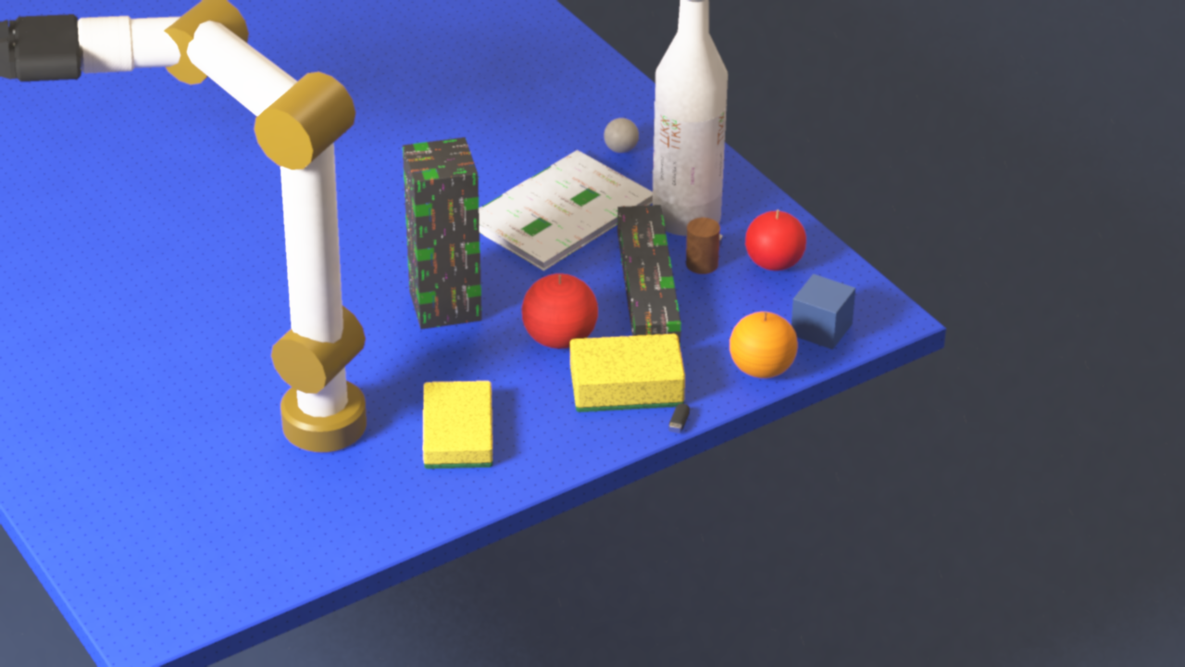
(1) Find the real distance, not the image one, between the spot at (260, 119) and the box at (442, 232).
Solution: 0.35 metres
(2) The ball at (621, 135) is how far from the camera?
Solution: 2.94 metres
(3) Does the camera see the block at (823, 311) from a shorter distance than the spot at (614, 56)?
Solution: Yep
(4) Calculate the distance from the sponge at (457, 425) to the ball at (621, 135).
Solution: 0.52 metres
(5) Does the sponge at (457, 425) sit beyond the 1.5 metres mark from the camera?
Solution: Yep
